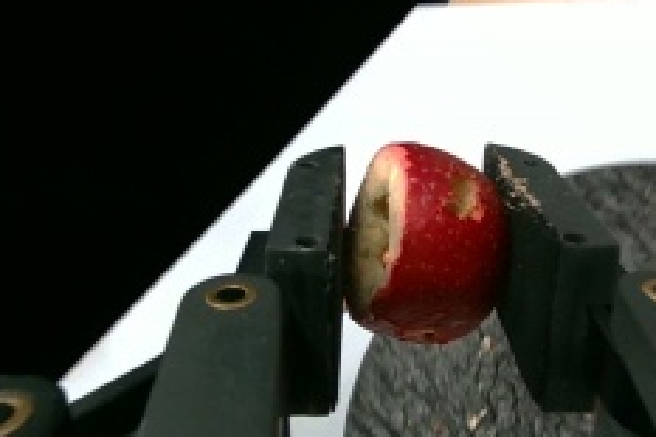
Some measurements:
> Is the red cored fruit more than 50 mm wide, edge to edge?
No.
> Find the distance between the red cored fruit and the camera. Give it in millimetres.
86 mm.
